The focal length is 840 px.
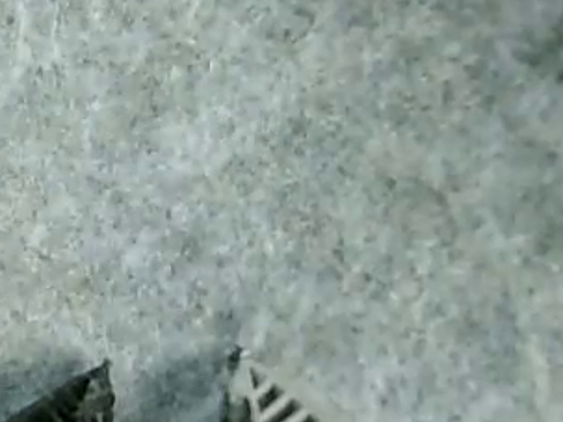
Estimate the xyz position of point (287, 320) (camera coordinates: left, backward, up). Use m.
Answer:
(-0.001, -0.120, -0.016)

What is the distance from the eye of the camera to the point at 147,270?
0.404ft

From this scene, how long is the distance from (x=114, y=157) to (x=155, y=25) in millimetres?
20

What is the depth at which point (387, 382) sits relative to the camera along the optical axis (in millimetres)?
118

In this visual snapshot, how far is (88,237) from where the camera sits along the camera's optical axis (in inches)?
4.90

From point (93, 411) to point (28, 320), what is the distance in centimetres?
2.4

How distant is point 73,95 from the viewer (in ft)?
0.414

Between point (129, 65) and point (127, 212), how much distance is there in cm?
2.2

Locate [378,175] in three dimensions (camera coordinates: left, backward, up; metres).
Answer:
(-0.013, -0.121, 0.005)

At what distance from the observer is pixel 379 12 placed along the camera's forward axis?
12.3 centimetres

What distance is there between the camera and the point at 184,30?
0.125 metres

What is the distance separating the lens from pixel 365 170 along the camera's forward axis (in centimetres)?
12.1

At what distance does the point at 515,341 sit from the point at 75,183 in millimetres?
66

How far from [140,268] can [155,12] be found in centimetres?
3.8

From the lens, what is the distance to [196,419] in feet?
0.396

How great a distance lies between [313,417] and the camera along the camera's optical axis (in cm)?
10.2

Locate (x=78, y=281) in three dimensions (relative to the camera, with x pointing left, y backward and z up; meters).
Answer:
(0.030, -0.124, -0.011)

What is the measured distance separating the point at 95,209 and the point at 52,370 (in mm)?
26
